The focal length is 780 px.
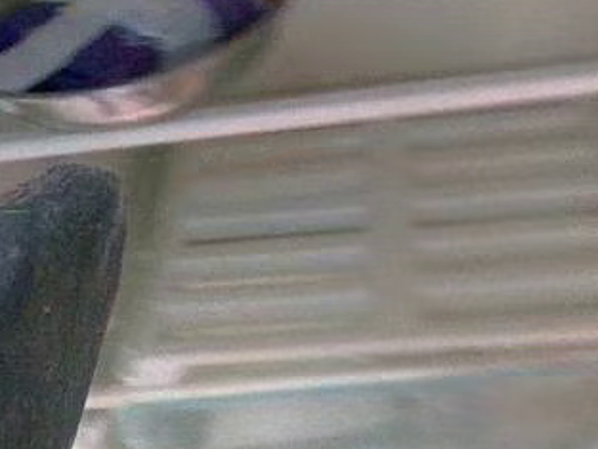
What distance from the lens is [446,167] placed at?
0.48 metres

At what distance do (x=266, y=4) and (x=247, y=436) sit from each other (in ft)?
0.86

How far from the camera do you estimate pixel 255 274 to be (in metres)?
0.45

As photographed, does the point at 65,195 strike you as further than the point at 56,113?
No

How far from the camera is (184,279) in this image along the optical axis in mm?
460

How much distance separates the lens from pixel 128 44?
297 mm

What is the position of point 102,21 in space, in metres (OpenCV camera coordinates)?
(-0.079, -0.081, 0.306)

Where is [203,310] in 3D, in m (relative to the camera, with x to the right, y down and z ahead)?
(-0.054, 0.048, 0.442)

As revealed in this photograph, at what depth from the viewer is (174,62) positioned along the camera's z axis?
29.3cm

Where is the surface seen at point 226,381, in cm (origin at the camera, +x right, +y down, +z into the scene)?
(-3.8, 8.2, 41.8)

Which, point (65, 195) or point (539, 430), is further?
point (539, 430)

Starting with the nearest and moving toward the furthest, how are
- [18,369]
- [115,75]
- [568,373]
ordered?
[18,369] → [115,75] → [568,373]

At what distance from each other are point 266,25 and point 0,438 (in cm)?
26.4

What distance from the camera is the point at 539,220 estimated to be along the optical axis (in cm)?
43.8

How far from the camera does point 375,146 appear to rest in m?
0.51

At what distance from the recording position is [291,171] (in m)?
0.51

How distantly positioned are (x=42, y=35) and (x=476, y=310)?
251mm

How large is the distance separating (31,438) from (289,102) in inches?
9.15

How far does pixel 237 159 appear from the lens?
0.53 metres

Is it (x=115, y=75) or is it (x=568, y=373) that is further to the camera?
(x=568, y=373)

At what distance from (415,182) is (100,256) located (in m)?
0.40

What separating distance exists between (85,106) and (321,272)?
0.19 m

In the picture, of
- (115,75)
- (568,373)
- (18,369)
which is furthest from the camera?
(568,373)
